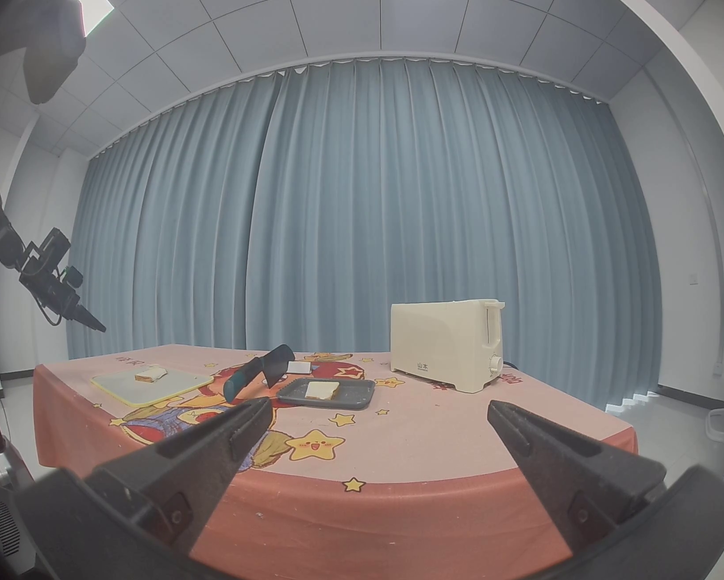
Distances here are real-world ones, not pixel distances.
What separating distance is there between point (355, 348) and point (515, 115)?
198.4 cm

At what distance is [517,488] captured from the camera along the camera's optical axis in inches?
5.31

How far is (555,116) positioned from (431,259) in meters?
1.674

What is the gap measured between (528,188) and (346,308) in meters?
1.377

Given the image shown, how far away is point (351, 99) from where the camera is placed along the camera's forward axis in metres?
1.368

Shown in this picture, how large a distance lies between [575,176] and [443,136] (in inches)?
40.18

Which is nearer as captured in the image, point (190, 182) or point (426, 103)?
point (426, 103)

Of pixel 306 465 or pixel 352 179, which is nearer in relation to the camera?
pixel 306 465

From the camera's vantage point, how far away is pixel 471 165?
4.099ft

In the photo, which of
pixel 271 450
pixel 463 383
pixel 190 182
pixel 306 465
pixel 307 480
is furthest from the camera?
pixel 190 182

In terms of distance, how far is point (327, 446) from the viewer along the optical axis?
0.231 metres

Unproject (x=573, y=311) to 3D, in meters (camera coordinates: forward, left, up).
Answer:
(1.123, -1.335, -0.137)

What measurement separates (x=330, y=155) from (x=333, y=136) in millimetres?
155

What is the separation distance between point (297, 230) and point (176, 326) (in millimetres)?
1112

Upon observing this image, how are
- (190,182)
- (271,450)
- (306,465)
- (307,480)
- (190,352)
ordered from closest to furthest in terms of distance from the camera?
1. (307,480)
2. (306,465)
3. (271,450)
4. (190,352)
5. (190,182)

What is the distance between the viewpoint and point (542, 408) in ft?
0.820

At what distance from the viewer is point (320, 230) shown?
1.313m

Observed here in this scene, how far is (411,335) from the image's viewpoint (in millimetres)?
466

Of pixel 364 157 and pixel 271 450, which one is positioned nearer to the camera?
pixel 271 450

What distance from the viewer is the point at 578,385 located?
3.602 ft

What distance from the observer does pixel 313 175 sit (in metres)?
1.339

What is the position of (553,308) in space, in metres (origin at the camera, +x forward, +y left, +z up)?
(1.145, -1.172, -0.113)

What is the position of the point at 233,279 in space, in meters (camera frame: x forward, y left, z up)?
(1.315, 0.778, 0.064)
